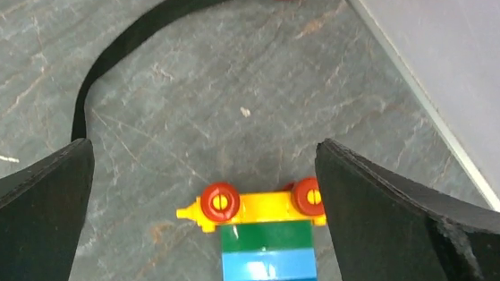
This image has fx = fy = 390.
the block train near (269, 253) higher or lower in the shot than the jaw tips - lower
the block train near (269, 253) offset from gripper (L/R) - right 4.3 cm
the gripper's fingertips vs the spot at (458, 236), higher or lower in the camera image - higher
